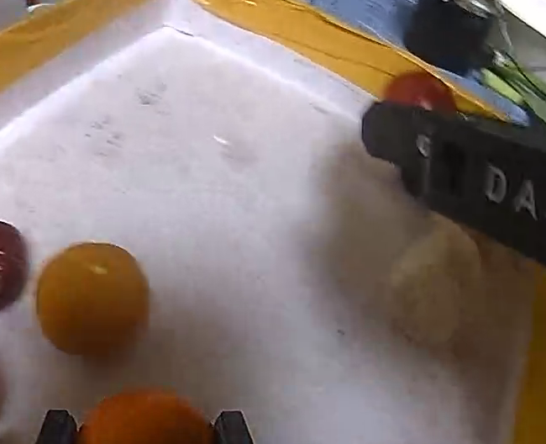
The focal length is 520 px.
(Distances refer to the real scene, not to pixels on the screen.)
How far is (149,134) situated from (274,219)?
0.062 metres

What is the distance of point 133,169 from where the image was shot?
19.1cm

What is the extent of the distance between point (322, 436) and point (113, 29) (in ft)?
0.637

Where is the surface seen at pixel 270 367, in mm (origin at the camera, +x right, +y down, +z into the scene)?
(0, 44, 156)

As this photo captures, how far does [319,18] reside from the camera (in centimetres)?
24.9

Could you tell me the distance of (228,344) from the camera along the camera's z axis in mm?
156

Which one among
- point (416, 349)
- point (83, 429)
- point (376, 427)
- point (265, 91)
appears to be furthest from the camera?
point (265, 91)

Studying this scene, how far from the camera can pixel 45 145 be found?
0.186 metres

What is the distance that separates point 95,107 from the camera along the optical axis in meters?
0.209

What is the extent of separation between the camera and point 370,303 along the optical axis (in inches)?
7.28

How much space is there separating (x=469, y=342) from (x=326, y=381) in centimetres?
6.7

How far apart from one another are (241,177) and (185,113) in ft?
0.139

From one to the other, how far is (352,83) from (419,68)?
0.118ft

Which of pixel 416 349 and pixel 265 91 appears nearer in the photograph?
pixel 416 349

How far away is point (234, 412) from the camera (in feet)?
0.366

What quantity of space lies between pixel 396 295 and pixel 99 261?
0.102m

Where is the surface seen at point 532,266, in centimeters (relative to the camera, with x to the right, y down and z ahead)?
(12.5, 1.6, 22.4)

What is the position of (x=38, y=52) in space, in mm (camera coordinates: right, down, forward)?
(-89, -70, 184)

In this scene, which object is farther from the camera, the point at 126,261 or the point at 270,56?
the point at 270,56

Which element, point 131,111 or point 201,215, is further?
point 131,111

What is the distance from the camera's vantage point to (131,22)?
23.6 cm

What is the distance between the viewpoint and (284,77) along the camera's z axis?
26.2 centimetres

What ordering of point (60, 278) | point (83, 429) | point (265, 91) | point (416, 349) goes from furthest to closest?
1. point (265, 91)
2. point (416, 349)
3. point (60, 278)
4. point (83, 429)
